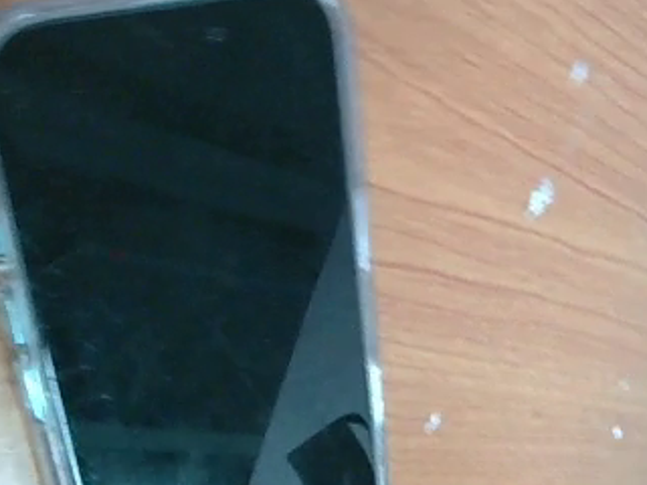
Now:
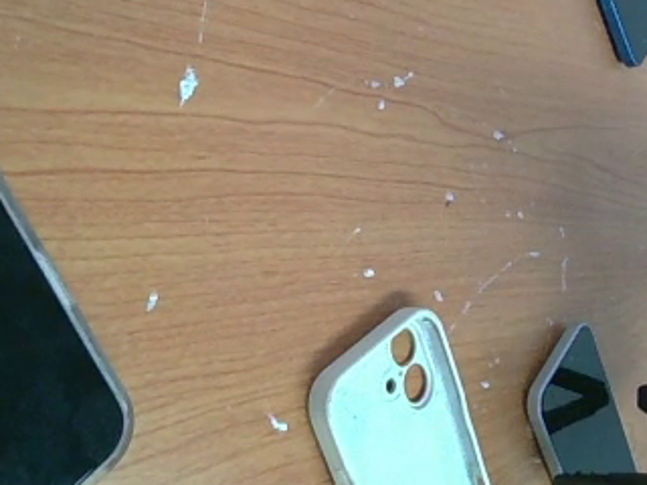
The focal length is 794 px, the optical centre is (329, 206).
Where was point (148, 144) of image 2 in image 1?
[486, 254]
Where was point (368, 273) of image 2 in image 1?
[616, 433]
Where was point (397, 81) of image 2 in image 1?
out of view
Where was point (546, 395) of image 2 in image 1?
out of view
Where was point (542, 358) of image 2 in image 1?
out of view
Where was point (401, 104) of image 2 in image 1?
out of view
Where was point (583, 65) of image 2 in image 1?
out of view
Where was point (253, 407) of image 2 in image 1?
out of view
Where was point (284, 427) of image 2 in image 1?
out of view
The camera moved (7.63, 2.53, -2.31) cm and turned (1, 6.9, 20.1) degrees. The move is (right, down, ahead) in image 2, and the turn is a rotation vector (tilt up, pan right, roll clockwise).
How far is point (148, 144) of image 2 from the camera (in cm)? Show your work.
Match in image 1: (486, 254)
Lens distortion: small
Corrected for the turn = (486, 254) rotated by (-1, -6.9, -20.1) degrees = (400, 227)
Parallax in x = 400 - 148 = 252 px
Pixels from centre = 400 - 329 = 71 px
Depth = (focal length * move right - pixels from centre * move ahead) / parallax = (794 * 7.63 - 71 * (-2.31)) / 252 = (6058.22 - (-164.01)) / 252 = 6222.23 / 252 = 24.7 cm
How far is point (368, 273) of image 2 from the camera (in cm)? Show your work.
Match in image 1: (616, 433)
Lens distortion: small
Corrected for the turn = (616, 433) rotated by (-1, -6.9, -20.1) degrees = (574, 346)
Parallax in x = 574 - 368 = 206 px
Pixels from centre = 574 - 329 = 245 px
Depth = (focal length * move right - pixels from centre * move ahead) / parallax = (794 * 7.63 - 245 * (-2.31)) / 206 = (6058.22 - (-565.95)) / 206 = 6624.17 / 206 = 32.2 cm
